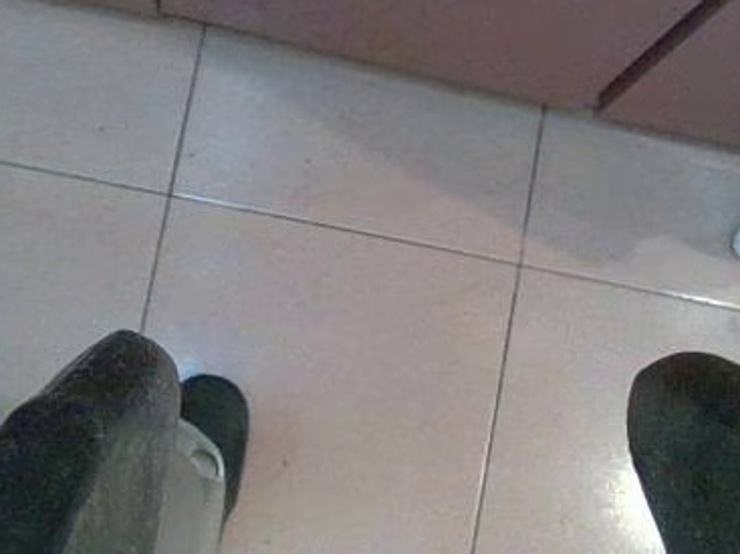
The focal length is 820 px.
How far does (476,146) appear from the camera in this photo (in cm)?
71.3

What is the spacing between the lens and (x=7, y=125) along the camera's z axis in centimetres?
66.2

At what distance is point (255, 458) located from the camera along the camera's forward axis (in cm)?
66.1

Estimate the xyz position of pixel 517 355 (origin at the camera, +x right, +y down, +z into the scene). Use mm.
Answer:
(126, 69, 695)

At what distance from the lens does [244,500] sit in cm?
65.4

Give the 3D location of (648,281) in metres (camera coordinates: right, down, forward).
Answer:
(0.243, 0.005, 0.716)

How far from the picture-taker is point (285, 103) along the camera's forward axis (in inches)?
27.47

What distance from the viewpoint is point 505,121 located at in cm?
71.9

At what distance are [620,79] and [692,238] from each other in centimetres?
17.8

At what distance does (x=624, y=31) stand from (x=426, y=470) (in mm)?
367

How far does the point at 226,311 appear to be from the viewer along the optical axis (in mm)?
667

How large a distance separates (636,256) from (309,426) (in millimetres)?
321

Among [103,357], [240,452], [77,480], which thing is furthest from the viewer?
[240,452]

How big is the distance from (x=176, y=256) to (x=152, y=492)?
59.7 centimetres

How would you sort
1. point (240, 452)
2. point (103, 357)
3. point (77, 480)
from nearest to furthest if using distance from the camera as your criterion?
point (77, 480)
point (103, 357)
point (240, 452)

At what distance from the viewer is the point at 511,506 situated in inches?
26.64

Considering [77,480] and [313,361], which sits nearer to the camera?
[77,480]

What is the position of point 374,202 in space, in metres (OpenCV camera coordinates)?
(0.003, -0.062, 0.695)

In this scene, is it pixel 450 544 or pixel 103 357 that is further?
pixel 450 544

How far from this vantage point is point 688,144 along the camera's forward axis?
0.728 meters

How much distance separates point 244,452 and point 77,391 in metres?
0.598

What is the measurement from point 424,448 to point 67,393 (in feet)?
2.022
